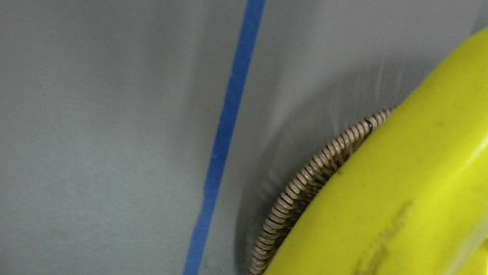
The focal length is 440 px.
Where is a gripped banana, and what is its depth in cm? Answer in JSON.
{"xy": [375, 248], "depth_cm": 11.5}
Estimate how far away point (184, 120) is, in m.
0.255
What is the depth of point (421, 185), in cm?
11.7
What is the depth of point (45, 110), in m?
0.232
